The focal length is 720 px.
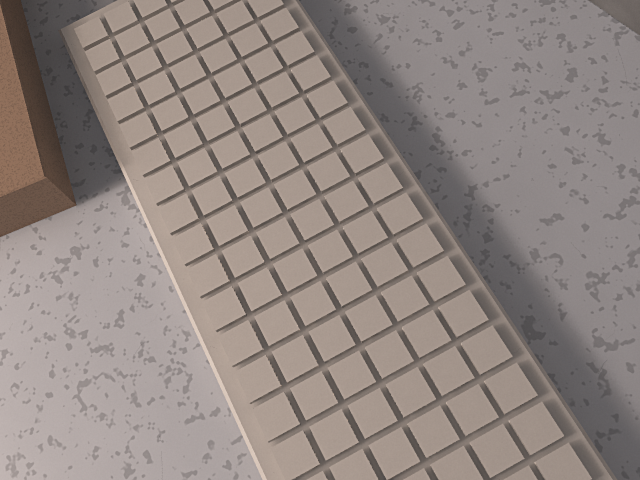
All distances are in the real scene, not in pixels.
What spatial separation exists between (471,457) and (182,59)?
10.11 inches

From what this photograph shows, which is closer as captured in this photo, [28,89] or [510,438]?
[510,438]

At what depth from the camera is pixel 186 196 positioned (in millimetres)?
366

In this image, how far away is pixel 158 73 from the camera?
0.398 metres

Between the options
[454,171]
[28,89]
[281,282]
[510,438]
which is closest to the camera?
[510,438]

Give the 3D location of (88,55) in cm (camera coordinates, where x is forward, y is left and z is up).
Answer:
(41.0, 13.1, 10.4)

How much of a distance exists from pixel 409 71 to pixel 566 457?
21.3cm

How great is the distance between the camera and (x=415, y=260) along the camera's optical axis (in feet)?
1.102

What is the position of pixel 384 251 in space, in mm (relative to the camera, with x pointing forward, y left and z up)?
(340, -30, -5)

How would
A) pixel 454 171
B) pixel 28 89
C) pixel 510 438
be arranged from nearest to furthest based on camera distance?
pixel 510 438 → pixel 454 171 → pixel 28 89

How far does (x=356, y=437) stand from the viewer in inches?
12.28

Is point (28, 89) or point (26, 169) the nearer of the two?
point (26, 169)

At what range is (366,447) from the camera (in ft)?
1.019

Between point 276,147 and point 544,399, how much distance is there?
0.576 ft

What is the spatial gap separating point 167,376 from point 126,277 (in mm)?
58

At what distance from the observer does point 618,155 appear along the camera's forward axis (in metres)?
0.359

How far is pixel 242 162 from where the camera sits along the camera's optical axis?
372 millimetres

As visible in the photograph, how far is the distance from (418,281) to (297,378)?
0.233ft

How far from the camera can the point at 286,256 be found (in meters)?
0.349

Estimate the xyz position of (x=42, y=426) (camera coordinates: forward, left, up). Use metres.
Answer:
(0.349, 0.134, -0.090)

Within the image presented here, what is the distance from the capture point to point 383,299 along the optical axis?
13.16 inches

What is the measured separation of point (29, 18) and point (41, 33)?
0.016 meters
